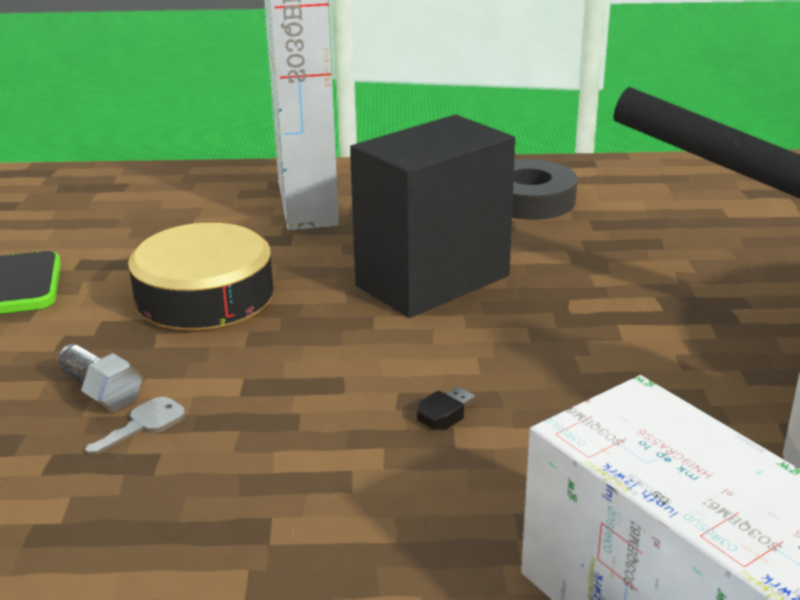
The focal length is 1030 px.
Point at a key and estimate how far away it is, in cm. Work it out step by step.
Position in the image: (145, 420)
Endpoints: (85, 450), (178, 404)
Apparent size = √((178 - 85)² + (450 - 404)²) = 104 px
Actual size ≈ 5.3 cm
Distance = focal length · actual size / apparent size = 1030 · 5.3 / 104 = 52.5 cm
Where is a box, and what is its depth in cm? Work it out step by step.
Position in the image: (432, 212)
Endpoints: (431, 121), (439, 305)
Apparent size = √((439 - 431)² + (305 - 121)²) = 184 px
Actual size ≈ 11.3 cm
Distance = focal length · actual size / apparent size = 1030 · 11.3 / 184 = 63.3 cm
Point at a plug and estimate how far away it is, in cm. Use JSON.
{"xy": [444, 408], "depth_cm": 52.0}
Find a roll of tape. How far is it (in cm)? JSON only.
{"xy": [542, 189], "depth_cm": 73.6}
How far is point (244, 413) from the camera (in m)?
0.54
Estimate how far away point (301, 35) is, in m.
0.66
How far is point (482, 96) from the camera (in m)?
3.57
